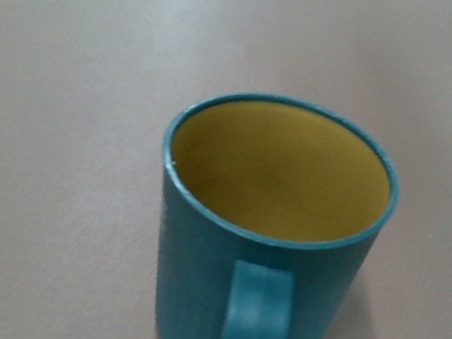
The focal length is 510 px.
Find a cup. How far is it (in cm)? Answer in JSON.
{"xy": [282, 191], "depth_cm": 22.1}
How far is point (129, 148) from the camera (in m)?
0.314
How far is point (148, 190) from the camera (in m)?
0.290
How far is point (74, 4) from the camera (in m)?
0.445
